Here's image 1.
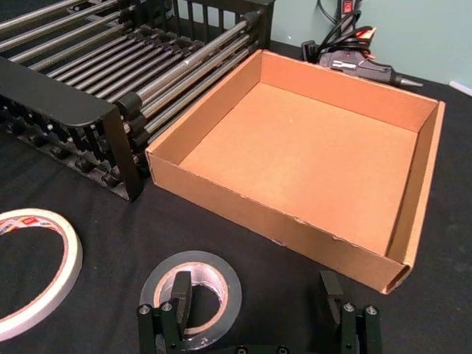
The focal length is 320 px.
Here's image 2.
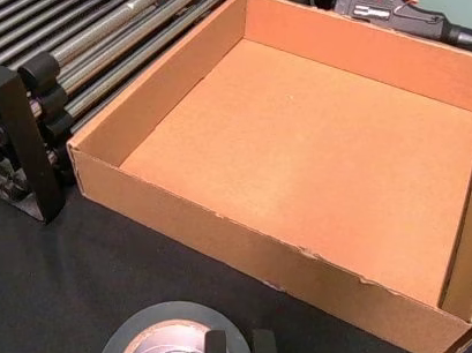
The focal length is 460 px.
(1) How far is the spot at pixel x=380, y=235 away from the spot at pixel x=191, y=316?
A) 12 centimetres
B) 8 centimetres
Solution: A
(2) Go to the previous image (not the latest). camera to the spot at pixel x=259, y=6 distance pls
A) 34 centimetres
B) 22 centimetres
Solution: A
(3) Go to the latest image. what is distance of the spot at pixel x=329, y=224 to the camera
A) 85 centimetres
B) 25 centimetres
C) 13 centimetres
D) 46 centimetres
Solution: B
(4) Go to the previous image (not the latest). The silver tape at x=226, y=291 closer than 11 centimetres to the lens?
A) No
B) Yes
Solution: A
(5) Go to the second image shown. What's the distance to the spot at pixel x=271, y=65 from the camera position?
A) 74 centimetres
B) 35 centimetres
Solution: B
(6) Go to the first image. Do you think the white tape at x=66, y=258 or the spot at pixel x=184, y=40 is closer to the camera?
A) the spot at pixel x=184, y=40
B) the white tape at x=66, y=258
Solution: B
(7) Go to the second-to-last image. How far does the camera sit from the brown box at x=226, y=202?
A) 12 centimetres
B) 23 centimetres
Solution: B
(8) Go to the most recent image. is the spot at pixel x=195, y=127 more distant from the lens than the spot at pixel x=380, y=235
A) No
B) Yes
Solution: B
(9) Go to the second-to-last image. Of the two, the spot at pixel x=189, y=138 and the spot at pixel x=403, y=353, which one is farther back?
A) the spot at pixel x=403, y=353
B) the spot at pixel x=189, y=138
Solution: B
